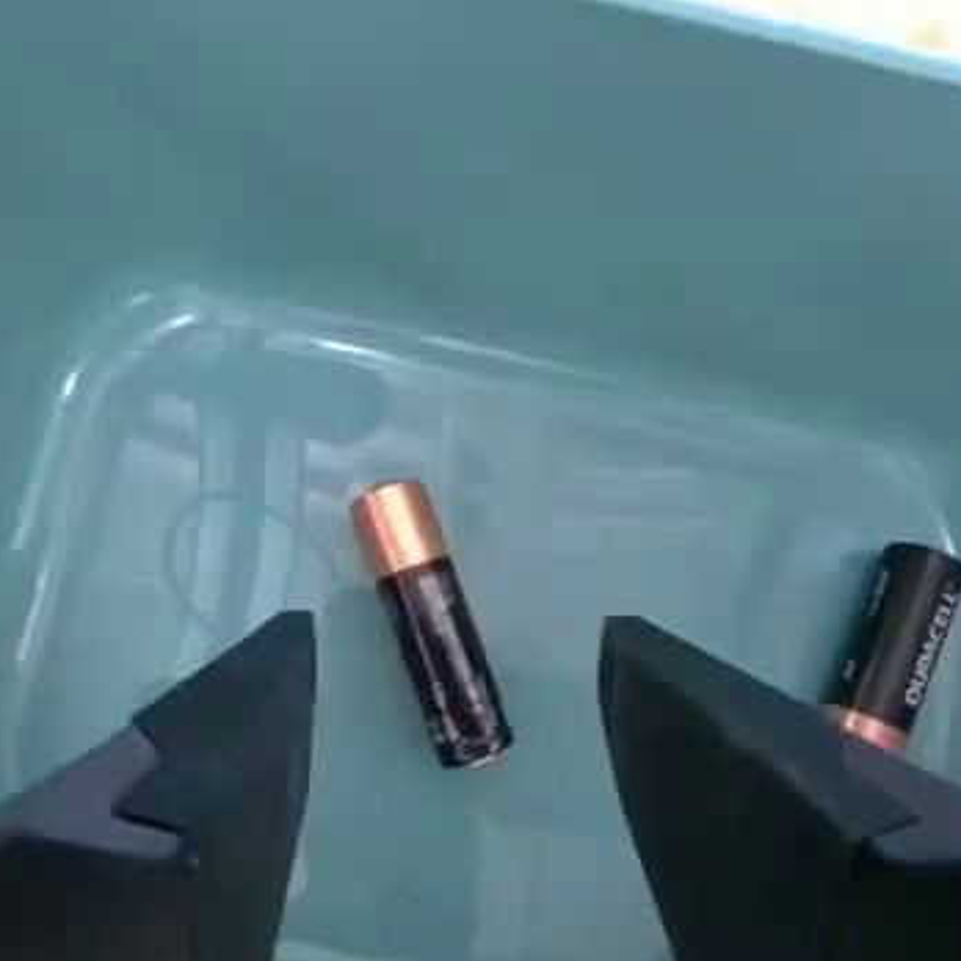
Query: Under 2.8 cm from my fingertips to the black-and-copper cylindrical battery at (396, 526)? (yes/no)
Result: no
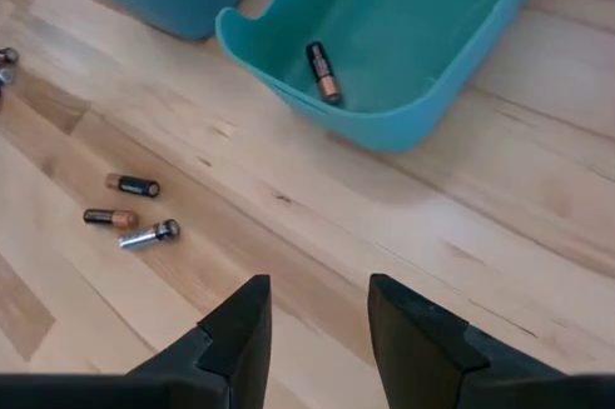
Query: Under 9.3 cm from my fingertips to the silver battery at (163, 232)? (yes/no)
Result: no
